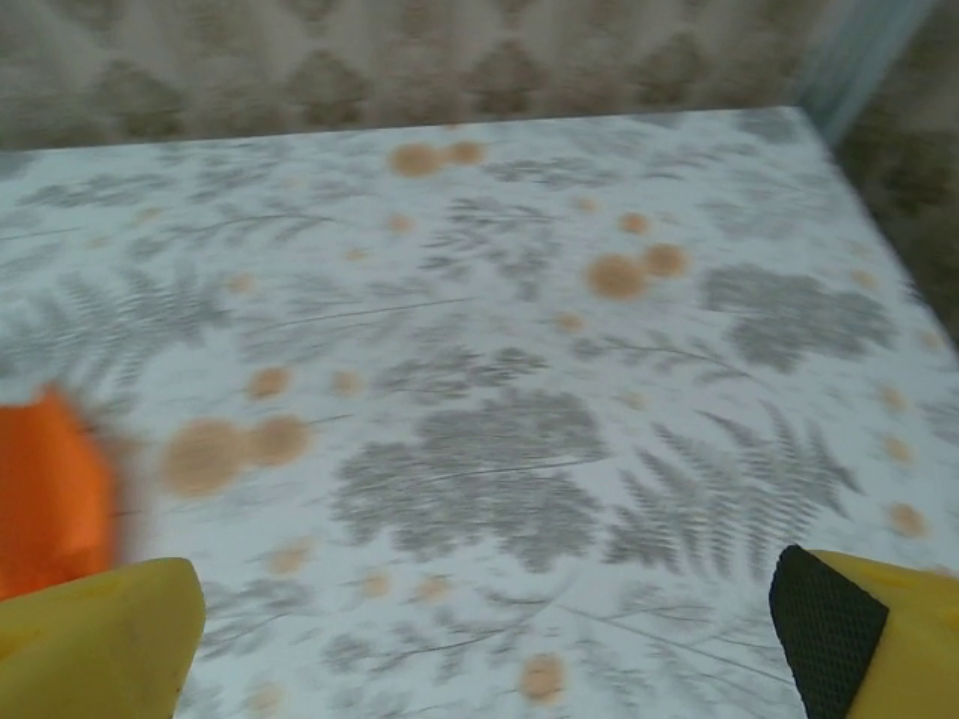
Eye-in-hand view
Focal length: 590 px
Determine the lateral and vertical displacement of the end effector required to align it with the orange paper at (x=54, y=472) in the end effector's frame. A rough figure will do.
22 centimeters left, then 11 centimeters down
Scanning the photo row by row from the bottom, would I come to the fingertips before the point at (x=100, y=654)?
No
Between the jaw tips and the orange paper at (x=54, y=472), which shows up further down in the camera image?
The jaw tips
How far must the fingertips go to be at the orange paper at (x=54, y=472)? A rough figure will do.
Approx. 30 centimeters
